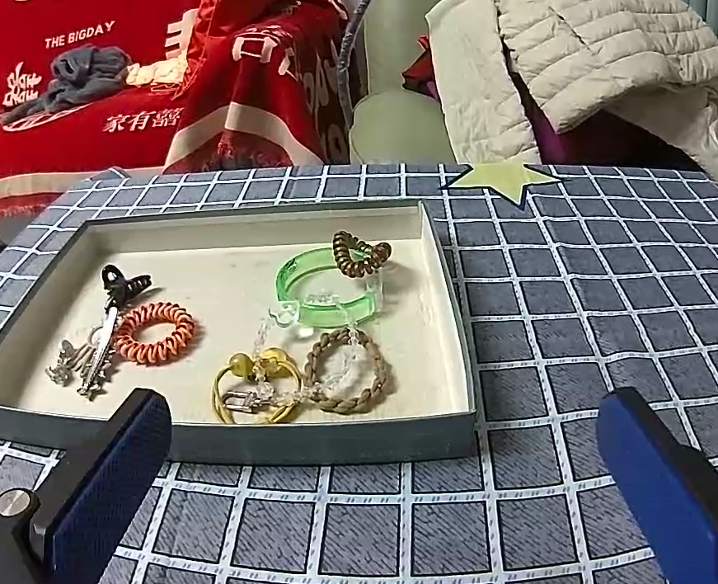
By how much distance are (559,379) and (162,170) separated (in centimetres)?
99.1

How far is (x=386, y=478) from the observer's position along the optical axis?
0.766 feet

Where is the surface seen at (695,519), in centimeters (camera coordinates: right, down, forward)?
(5.3, 3.8, 6.2)

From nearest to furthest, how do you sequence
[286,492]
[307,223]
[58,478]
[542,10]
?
[58,478], [286,492], [307,223], [542,10]

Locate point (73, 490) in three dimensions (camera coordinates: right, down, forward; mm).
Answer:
(-48, 34, 71)

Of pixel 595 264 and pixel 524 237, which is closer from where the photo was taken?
pixel 595 264

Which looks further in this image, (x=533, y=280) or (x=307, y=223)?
(x=307, y=223)

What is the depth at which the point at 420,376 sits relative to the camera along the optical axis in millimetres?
284

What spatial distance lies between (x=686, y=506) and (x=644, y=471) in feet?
0.05

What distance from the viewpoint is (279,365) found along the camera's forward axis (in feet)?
0.93

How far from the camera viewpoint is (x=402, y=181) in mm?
486

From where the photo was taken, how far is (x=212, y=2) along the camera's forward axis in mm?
1013

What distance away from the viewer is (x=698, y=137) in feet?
2.09

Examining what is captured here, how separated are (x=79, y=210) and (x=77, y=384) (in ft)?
0.90

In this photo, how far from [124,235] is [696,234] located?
50.7 cm

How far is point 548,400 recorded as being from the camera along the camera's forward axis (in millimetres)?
262

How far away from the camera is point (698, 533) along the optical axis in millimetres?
60

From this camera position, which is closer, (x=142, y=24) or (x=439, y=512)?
(x=439, y=512)

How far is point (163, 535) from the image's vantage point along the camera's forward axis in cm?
20.8

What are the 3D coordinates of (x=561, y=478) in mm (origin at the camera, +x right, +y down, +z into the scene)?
(97, 93, 222)

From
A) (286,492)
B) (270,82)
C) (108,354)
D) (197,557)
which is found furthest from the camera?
(270,82)

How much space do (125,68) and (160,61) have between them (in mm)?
117

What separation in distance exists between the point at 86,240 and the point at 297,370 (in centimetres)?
24.0
